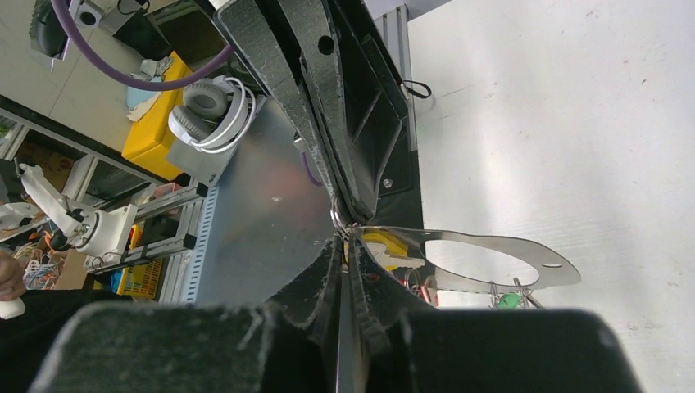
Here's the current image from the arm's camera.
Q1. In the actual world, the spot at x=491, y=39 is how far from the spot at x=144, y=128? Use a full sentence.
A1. distance from the spot at x=491, y=39 to the spot at x=144, y=128 is roughly 234.5 centimeters

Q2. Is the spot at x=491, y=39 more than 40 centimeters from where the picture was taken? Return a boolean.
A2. true

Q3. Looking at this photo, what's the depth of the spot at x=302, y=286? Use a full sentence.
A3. Judging by eye, the spot at x=302, y=286 is 8.9 centimeters from the camera.

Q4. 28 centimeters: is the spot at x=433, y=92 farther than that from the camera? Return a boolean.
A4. true

